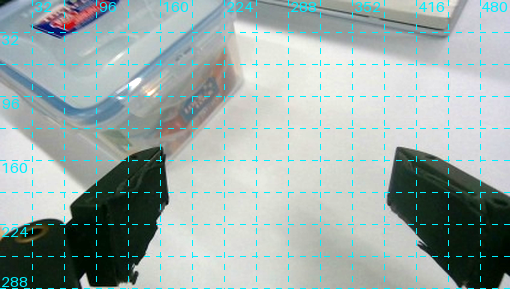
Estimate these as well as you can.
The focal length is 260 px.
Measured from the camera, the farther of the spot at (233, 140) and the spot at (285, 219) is the spot at (233, 140).
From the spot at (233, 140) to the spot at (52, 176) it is 14.1 centimetres.
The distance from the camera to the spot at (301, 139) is 18.6 centimetres.
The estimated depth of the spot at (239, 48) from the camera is 25.3 centimetres.
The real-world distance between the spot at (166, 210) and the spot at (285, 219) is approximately 7.7 centimetres.
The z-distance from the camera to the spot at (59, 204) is 18.2 centimetres.
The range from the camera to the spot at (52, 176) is 19.7 centimetres.
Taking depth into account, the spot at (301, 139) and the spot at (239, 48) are 12.1 centimetres apart.
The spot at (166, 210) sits 16.9 centimetres from the camera.
